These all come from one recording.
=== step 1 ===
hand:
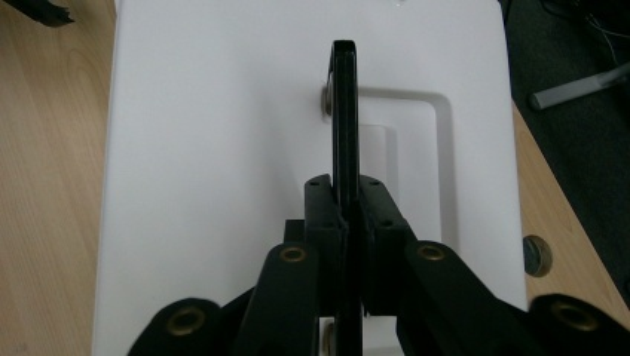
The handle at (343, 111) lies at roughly 0.09 meters from the camera.
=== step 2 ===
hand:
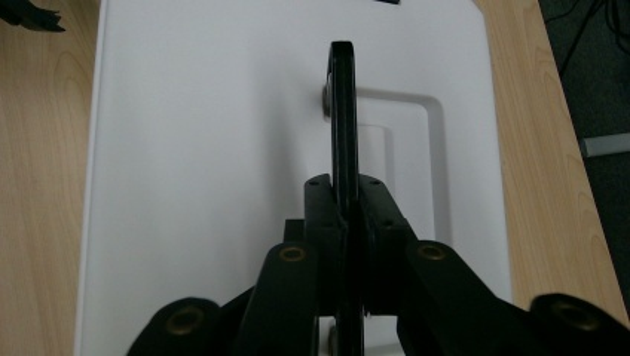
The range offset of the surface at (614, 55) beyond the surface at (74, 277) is 1.01 meters.
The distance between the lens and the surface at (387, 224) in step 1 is 0.08 meters.
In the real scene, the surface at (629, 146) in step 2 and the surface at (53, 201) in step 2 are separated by 1.63 meters, point to point.
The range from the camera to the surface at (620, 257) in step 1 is 1.21 meters.
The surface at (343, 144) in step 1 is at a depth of 0.09 meters.
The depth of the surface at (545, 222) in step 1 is 0.40 meters.
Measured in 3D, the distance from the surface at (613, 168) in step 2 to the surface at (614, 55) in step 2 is 0.45 meters.
